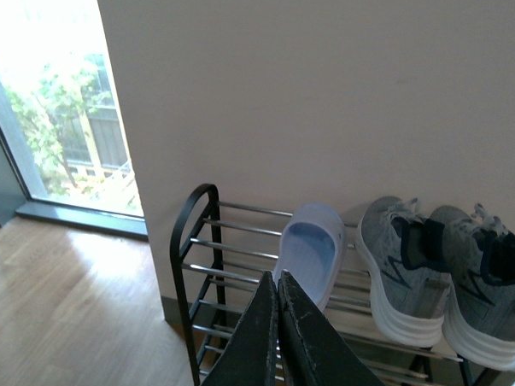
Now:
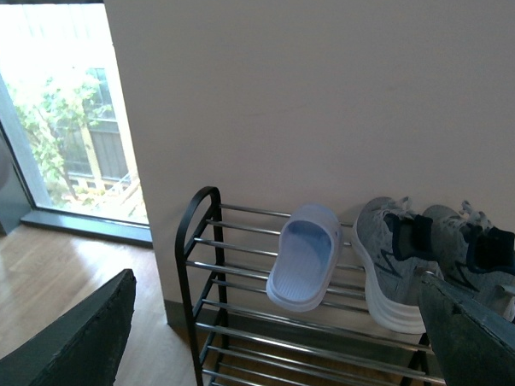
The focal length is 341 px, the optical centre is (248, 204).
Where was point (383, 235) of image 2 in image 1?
[391, 240]
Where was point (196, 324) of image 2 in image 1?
[192, 326]
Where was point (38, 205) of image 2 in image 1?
[33, 196]
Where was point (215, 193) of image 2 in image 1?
[213, 191]
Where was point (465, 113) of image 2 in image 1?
[480, 109]
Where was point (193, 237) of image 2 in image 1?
[189, 238]
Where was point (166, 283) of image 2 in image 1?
[162, 280]
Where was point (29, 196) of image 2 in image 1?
[24, 188]
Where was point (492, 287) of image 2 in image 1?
[509, 301]
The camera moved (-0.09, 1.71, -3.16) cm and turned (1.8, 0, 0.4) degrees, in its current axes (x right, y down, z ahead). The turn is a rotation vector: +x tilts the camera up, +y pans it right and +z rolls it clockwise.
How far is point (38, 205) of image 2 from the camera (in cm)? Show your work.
Match in image 1: (33, 196)
Lens distortion: small
Without the rotation = (33, 196) rotated by (-1.8, 0, -0.4) degrees = (33, 208)
Disparity in x = 33 - 38 = -5 px, too small to triangulate
Depth: about 161.5 cm
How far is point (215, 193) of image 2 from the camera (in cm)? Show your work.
Match in image 1: (213, 191)
Lens distortion: small
Without the rotation = (213, 191) rotated by (-1.8, 0, -0.4) degrees = (213, 202)
Disparity in y = 202 - 193 = 9 px, too small to triangulate
Depth: about 67.4 cm
